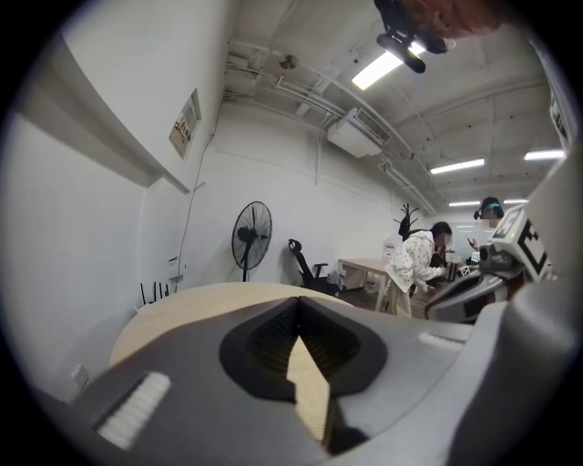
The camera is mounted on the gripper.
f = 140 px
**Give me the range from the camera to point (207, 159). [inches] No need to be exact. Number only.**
59

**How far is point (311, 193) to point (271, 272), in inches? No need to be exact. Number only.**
55

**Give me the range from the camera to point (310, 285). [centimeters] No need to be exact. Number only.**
166

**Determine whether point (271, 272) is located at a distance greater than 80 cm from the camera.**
Yes.

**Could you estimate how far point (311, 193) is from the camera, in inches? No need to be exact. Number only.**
86

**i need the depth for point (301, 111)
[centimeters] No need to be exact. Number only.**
185

